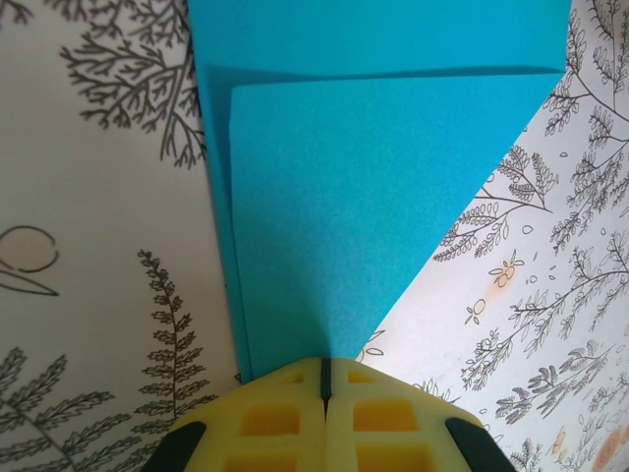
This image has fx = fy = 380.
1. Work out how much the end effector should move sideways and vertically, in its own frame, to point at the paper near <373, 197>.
Go 0.4 in to the right and 1.7 in up.
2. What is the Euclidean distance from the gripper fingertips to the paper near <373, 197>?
Close to 1.8 in.
